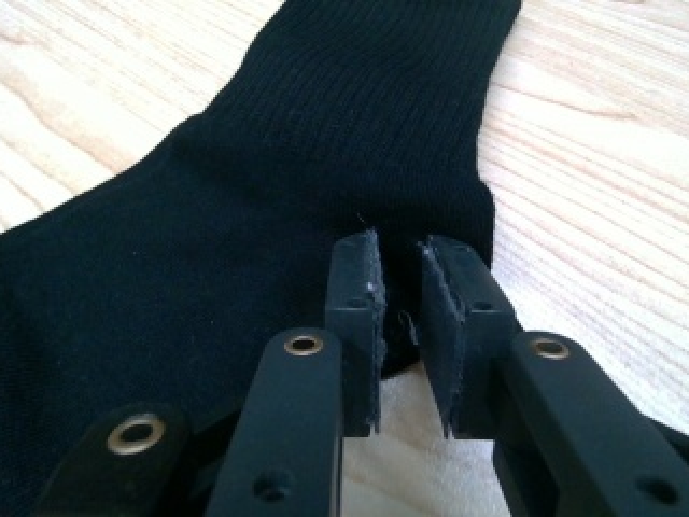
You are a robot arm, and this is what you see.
(1) Hey, which is nearer the camera, the spot at pixel (50, 369) or the spot at pixel (347, 104)?
Solution: spot at pixel (50, 369)
(2) What's the range from the camera to the spot at pixel (496, 492) (millimeters)? Digits only.
Solution: 95
(3) How far away does the spot at pixel (423, 358) sit from the point where this was shot (millimeters)? Digits only.
Solution: 93
(4) What's the distance to the spot at pixel (532, 253) from the camera position (millimeters)? Digits only.
Solution: 122
(5) depth from camera for the spot at pixel (341, 126)
Use millimeters. Digits only.
Solution: 113
